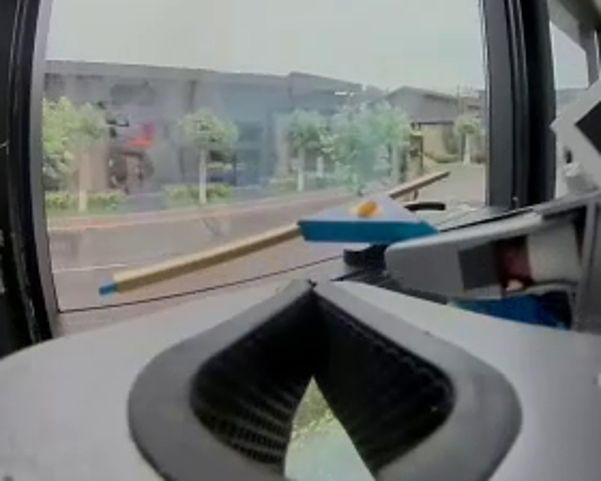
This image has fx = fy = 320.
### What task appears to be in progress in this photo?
Cleaning a window

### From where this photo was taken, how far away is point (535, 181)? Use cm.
The distance between the camera and point (535, 181) comes out to 60.3 centimetres.

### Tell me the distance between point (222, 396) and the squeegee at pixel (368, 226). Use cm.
The segment joining point (222, 396) and the squeegee at pixel (368, 226) has a length of 15.1 centimetres.

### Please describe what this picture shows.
A gripper with black, ribbed fingers is in front of a large window, where a long, tan bar with a blue and white triangular part lies against the glass, with trees and buildings visible outside.

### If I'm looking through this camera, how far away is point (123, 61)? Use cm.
From where the picture was taken, point (123, 61) is about 26.2 centimetres away.

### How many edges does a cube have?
A cube has twelve edges.

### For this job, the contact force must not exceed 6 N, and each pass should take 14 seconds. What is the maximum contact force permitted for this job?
The maximum permitted contact force is 6 N.

